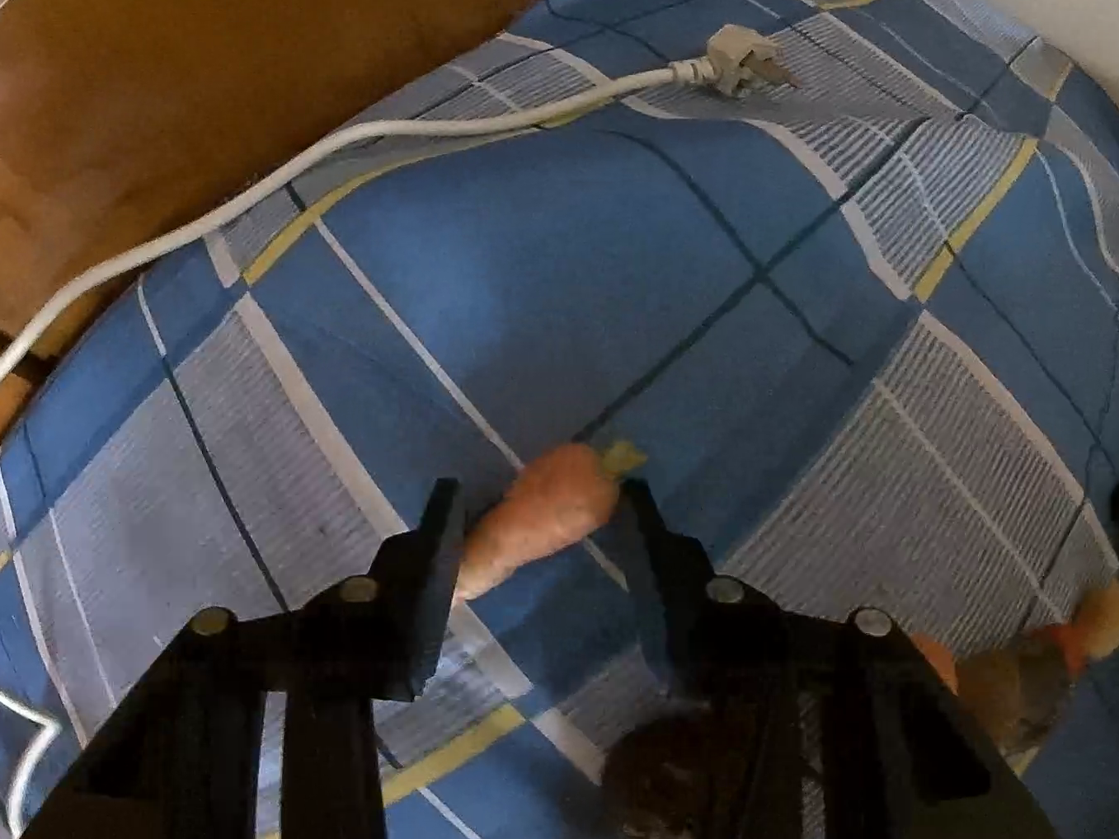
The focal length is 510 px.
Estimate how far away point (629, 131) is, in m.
0.157
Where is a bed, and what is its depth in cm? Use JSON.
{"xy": [626, 280], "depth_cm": 14.1}
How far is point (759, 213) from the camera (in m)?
0.139
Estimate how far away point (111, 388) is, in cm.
14.4
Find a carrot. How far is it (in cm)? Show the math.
Location: (543, 527)
Edges: (503, 495), (546, 557)
Size in the image = √((546 - 503)² + (557 - 495)²) = 75 px
Actual size ≈ 1.8 cm
Distance = focal length · actual size / size in the image = 510 · 1.8 / 75 = 12.2 cm
